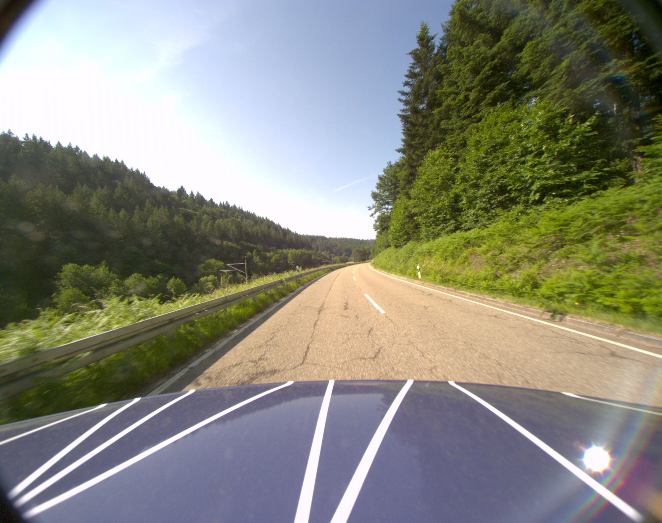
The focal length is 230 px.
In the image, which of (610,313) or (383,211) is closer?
(610,313)

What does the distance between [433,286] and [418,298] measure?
3155 mm

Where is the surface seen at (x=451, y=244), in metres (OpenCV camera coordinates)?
(7.84, -1.27, 15.27)

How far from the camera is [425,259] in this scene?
777 inches

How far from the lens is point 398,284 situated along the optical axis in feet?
55.6

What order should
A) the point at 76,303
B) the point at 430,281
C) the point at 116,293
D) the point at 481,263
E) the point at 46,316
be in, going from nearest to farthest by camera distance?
the point at 481,263, the point at 430,281, the point at 46,316, the point at 76,303, the point at 116,293

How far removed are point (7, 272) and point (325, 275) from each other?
367 feet

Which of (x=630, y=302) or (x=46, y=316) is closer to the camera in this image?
(x=630, y=302)

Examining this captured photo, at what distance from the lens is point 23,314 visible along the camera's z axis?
5784cm

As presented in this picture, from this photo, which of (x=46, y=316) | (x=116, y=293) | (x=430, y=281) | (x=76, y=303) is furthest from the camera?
(x=116, y=293)

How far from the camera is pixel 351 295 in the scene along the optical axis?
1182 cm

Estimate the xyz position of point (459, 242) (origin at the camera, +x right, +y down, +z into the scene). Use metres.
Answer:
(7.67, -1.27, 13.97)

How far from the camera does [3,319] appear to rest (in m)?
57.9

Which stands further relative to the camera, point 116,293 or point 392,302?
point 116,293

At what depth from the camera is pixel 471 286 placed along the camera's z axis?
9.55m

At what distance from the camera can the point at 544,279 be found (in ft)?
24.2

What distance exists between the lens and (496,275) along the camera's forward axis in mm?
9339

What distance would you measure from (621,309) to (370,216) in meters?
57.2

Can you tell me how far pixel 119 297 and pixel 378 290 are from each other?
8780 cm

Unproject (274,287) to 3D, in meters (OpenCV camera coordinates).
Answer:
(-2.65, 1.08, 10.74)

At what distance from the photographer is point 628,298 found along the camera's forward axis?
446 cm

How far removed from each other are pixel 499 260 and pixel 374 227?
165ft

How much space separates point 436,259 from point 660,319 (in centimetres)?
1156
